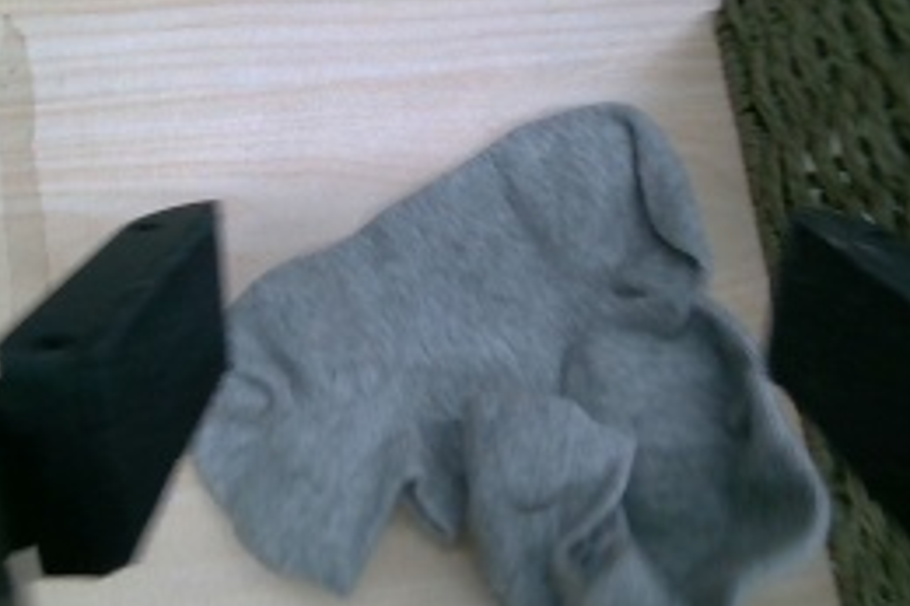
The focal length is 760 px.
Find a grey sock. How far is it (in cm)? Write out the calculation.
Location: (495, 366)
Endpoints: (251, 549), (741, 334)
Size in the image = √((741 − 251)² + (549 − 334)²) = 535 px
Physical size ≈ 14.0 cm
Distance from the camera = focal length × physical size / size in the image = 760 × 14.0 / 535 = 19.9 cm
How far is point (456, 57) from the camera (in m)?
0.221
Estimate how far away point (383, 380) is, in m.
0.197
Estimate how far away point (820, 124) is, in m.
0.189
